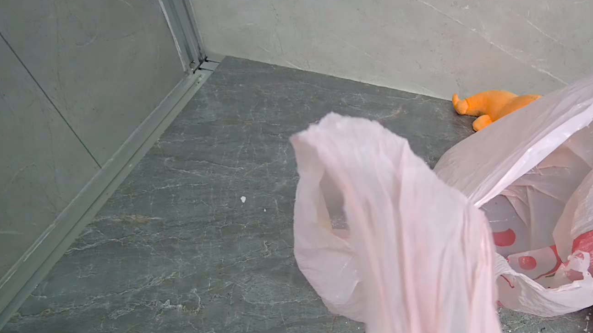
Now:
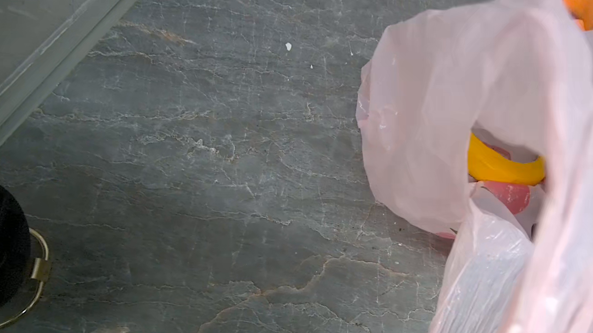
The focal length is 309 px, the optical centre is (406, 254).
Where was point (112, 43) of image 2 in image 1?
[86, 237]
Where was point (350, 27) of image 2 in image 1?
[295, 170]
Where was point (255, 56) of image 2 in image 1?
[214, 215]
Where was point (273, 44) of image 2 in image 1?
[229, 200]
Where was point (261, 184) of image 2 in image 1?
[227, 326]
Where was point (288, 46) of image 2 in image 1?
[243, 199]
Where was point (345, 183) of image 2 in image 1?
[306, 303]
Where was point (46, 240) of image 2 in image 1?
out of view
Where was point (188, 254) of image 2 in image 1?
out of view
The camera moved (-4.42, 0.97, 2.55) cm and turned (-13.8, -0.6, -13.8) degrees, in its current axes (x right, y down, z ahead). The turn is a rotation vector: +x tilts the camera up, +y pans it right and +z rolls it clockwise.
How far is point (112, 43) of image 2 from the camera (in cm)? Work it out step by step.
Same point in image 1: (86, 237)
Lens distortion: small, but non-square pixels can throw off triangulation
Depth by eye ≈ 30.1 cm
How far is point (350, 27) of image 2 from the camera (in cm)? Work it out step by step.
Same point in image 1: (295, 170)
Lens distortion: small, but non-square pixels can throw off triangulation
Depth by eye ≈ 38.3 cm
